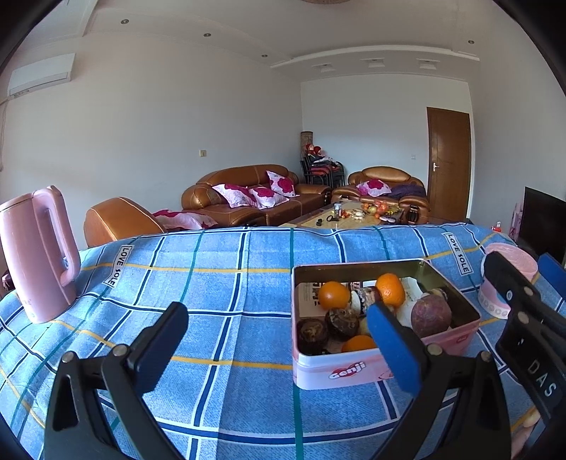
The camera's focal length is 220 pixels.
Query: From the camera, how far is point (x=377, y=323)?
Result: It's about 0.095 m away.
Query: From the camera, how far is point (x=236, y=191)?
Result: It's about 2.237 m away.
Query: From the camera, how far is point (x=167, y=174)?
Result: It's about 2.166 m away.
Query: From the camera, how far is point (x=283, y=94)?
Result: It's about 3.483 m away.
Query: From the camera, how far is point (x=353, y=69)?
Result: It's about 2.908 m away.
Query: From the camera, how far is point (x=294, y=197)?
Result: It's about 2.954 m away.
